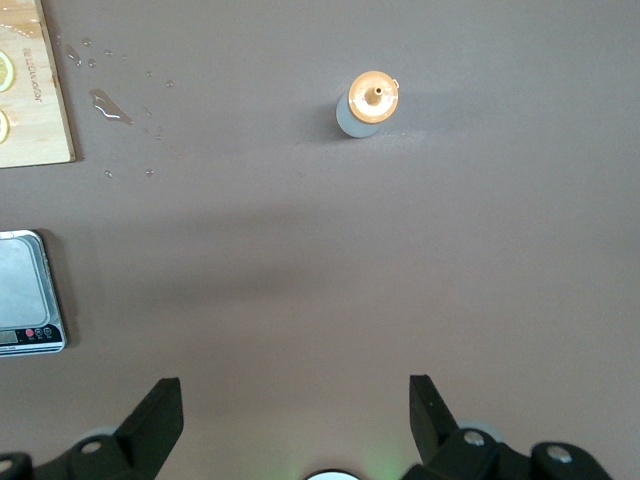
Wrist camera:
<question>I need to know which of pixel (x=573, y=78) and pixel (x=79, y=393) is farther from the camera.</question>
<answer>Pixel (x=79, y=393).</answer>
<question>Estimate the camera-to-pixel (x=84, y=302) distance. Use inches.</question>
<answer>25 inches.</answer>
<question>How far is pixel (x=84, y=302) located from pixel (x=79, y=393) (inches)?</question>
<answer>7 inches.</answer>
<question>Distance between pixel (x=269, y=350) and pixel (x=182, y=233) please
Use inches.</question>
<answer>9 inches.</answer>
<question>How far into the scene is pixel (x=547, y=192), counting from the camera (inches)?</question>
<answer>23 inches.</answer>
